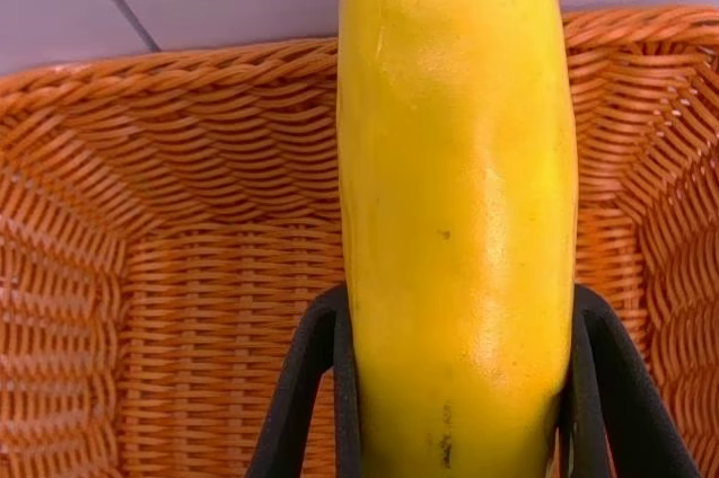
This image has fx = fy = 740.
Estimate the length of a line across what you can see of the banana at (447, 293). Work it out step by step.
Actual size ≈ 3.0 cm
Edge pixels: (349, 293), (572, 293)
Apparent size = 572 - 349 = 223 px
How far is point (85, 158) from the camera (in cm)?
28.1
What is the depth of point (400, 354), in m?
0.097
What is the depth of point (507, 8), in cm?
8.7
